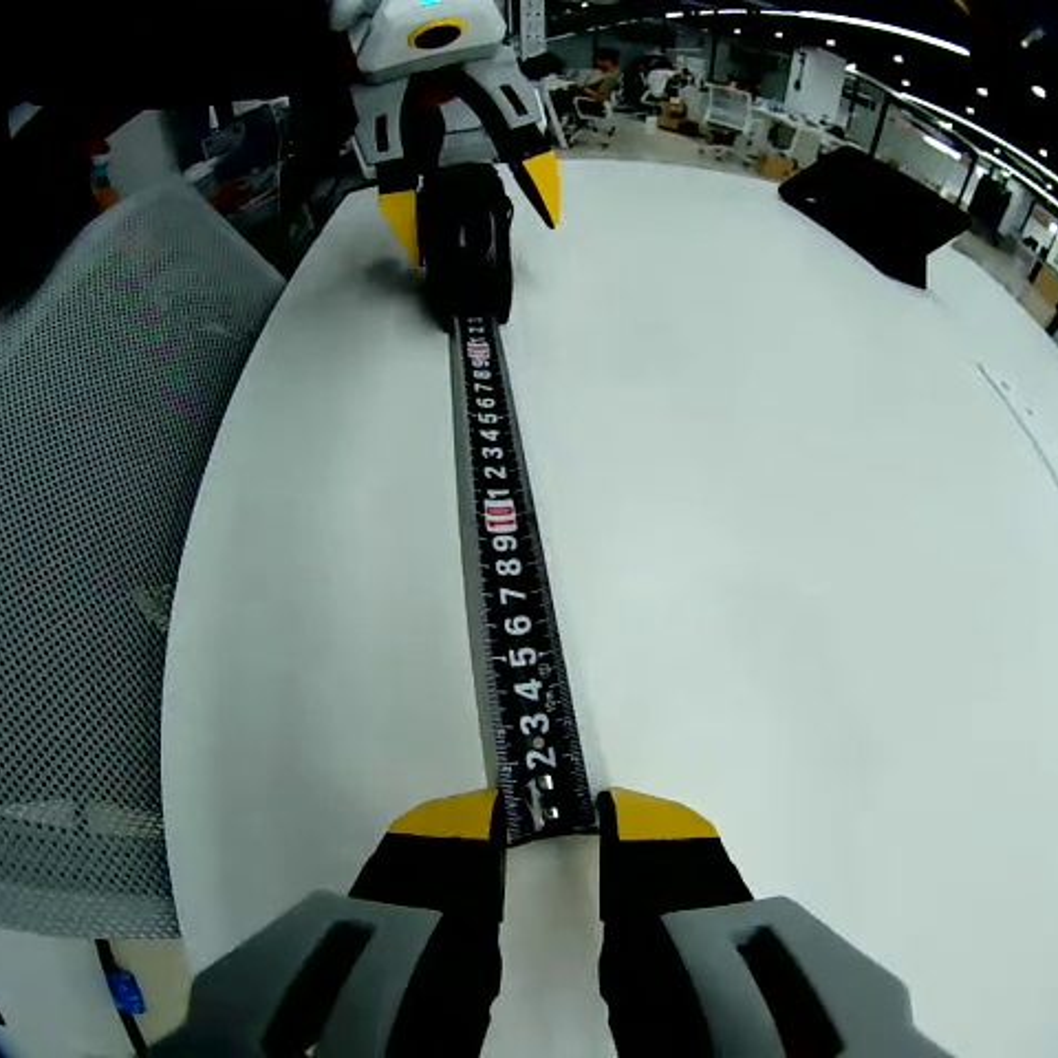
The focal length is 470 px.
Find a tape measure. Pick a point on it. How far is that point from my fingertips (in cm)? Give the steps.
Where the fingertips would meet: pixel (566, 771), depth ≈ 12.5 cm
Tape measure: pixel (521, 682), depth ≈ 13.6 cm
Forward = object depth - fingertip depth = 13.6 - 12.5 = 1.1 cm
Right of the fingertips ≈ -1.3 cm
Down from the fingertips ≈ -2.5 cm
Total distance = √(forward² + right² + down²) = √(1.1² + (-1.3)² + (-2.5)²) = 3.0 cm
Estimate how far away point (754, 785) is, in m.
0.126
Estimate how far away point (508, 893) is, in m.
0.111
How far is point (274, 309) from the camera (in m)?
0.267
